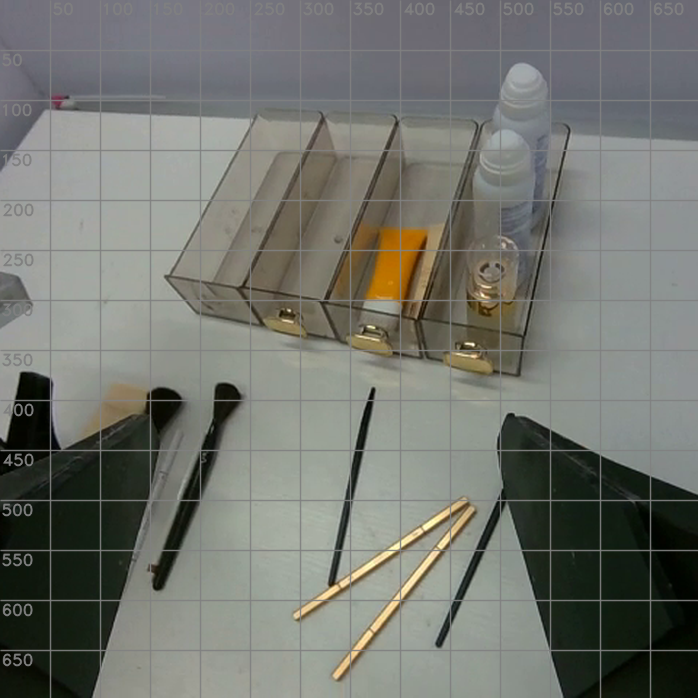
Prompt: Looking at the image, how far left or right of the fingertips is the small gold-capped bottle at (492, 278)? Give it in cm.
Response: right by 11.5

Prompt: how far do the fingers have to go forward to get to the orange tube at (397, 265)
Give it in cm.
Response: 31.7

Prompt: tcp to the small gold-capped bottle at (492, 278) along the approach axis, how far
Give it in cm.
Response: 21.4

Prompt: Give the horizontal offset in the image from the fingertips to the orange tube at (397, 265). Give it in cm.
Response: right by 6.5

